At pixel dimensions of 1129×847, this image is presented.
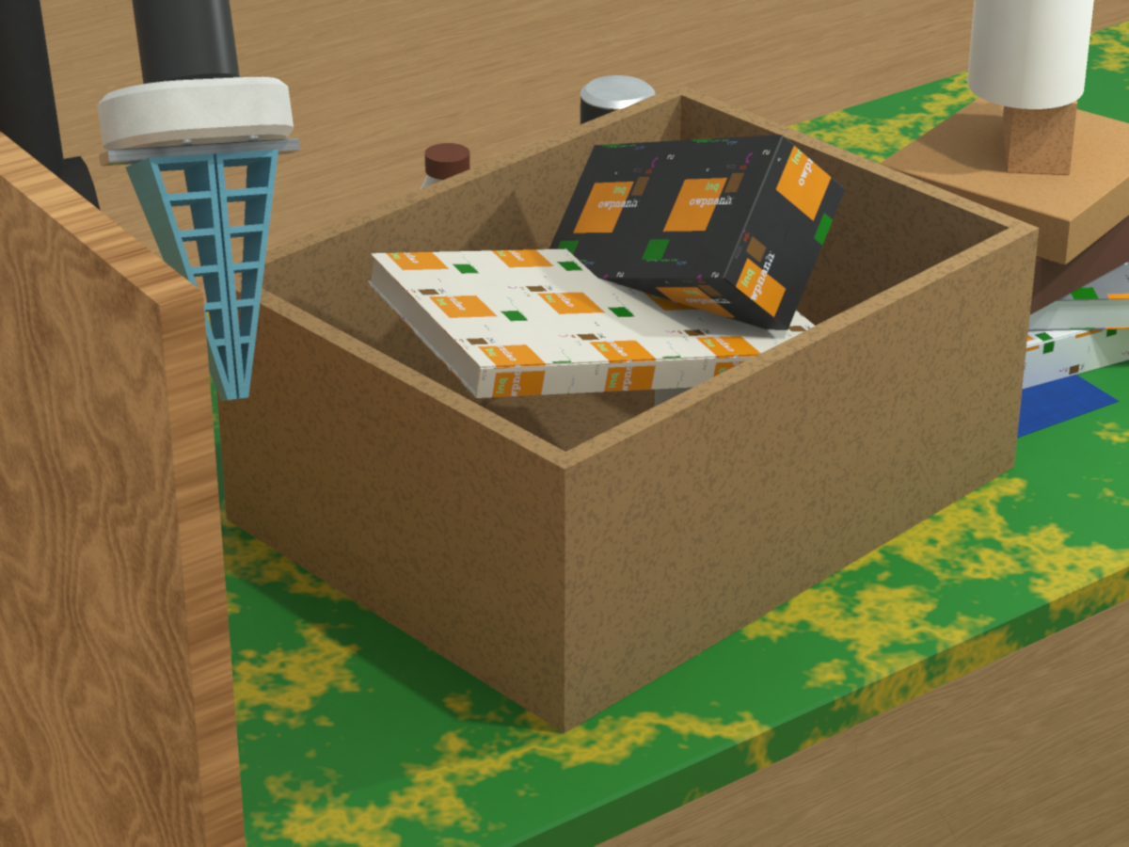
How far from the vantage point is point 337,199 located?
391.6 cm

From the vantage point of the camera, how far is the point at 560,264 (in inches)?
63.42

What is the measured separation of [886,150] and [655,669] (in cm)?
73.6

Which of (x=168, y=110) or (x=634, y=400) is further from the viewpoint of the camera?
(x=634, y=400)

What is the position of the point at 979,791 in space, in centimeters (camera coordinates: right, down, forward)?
(42.8, 37.9, 272.8)

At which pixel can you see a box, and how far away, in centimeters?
(704, 223), 155.5 centimeters

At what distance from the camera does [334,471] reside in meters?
1.526

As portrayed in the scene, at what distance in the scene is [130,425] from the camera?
115.1cm

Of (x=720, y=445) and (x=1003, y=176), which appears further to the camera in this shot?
(x=1003, y=176)

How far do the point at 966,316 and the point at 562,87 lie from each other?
274.3 cm

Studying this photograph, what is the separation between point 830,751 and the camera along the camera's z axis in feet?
9.138

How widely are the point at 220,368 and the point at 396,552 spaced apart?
284 mm

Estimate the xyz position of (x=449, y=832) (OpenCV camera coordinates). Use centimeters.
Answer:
(-6.0, 21.3, 138.0)

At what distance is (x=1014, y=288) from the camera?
161.0cm

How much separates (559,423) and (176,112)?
555 mm

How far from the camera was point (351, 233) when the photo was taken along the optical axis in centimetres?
160.3

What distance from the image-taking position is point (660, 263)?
5.133ft

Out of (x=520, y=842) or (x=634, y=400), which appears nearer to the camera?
(x=520, y=842)
